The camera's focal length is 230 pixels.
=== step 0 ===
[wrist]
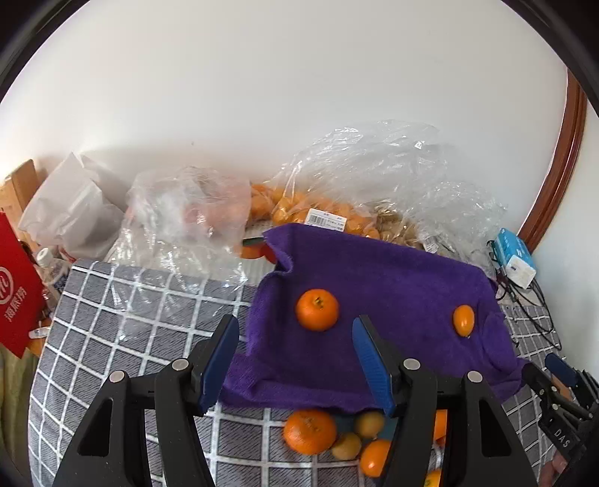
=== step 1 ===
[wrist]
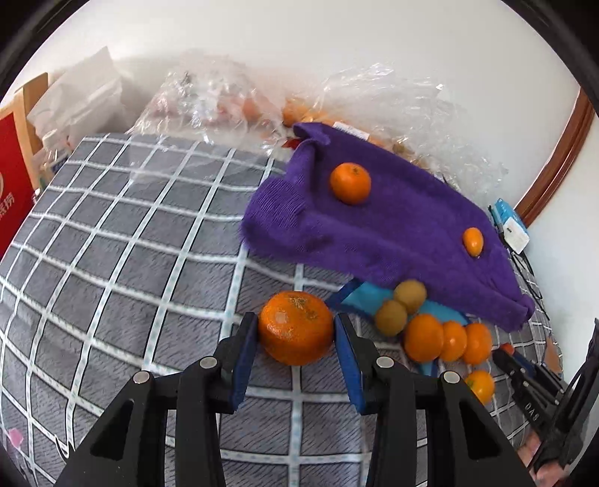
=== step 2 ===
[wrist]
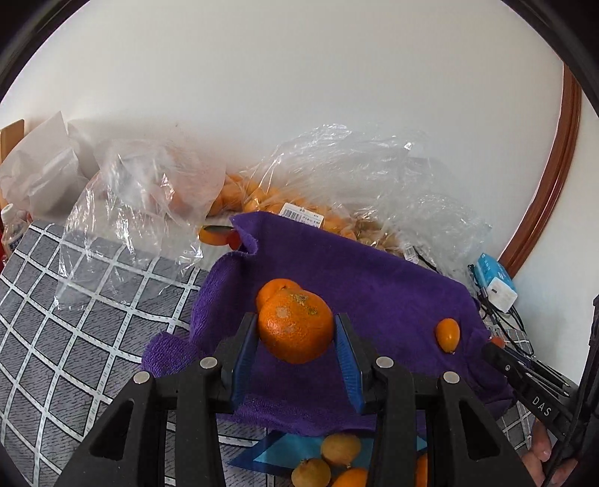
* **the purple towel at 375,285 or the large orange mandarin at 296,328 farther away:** The purple towel.
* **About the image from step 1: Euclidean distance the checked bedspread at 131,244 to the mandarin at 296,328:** 0.130 metres.
